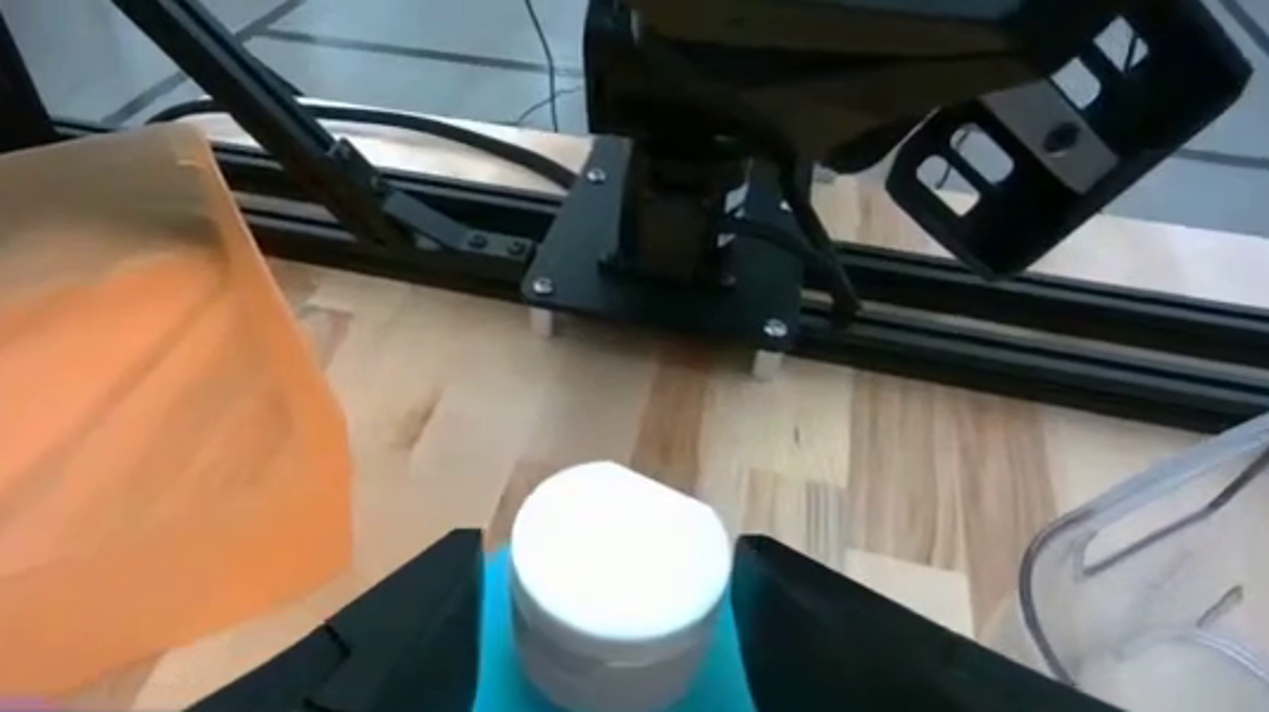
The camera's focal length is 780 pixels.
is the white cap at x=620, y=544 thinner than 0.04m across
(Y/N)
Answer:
Y.
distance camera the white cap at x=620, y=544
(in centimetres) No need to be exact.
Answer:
The depth is 9cm.
